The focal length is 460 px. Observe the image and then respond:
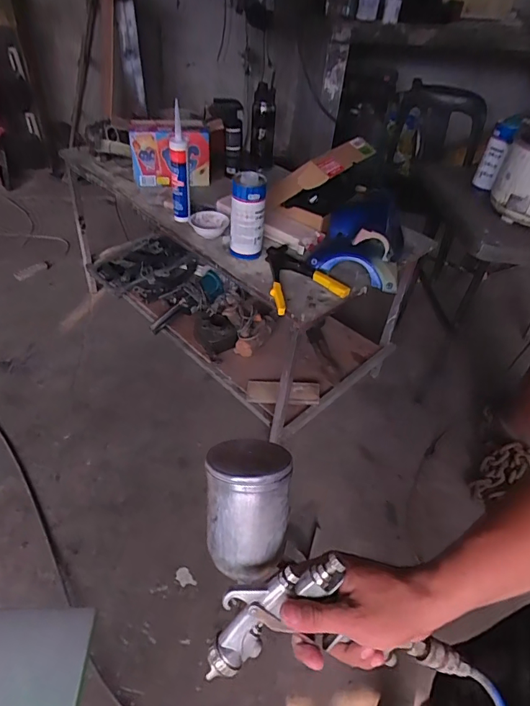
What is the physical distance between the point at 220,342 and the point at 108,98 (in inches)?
66.52

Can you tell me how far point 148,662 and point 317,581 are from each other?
905mm

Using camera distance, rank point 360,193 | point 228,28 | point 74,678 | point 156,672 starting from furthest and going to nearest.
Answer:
point 228,28, point 360,193, point 156,672, point 74,678

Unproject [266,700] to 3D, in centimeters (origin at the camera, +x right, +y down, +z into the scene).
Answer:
(0.3, 75.5, 99.3)

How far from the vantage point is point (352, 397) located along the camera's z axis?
5.378 feet

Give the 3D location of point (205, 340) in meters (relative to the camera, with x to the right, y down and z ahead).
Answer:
(-0.203, -0.041, 1.547)

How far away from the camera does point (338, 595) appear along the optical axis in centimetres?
37.1

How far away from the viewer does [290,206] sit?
1.270 metres

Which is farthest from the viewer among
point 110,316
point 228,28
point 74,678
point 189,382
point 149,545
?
point 228,28

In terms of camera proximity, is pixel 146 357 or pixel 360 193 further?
pixel 146 357

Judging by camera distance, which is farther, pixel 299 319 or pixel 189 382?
pixel 189 382

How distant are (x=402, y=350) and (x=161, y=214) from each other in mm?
949

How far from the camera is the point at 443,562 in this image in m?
0.372

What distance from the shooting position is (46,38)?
2.226 meters

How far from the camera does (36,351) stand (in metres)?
1.669

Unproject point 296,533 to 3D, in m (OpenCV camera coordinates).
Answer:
(0.087, 0.504, 1.271)

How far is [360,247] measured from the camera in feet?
3.773

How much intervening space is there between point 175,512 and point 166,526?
45mm

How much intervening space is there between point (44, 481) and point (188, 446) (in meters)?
0.442

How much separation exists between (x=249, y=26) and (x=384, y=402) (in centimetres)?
185.8

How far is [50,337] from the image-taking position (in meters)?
1.815

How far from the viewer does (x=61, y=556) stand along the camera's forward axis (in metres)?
1.197

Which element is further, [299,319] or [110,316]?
[110,316]
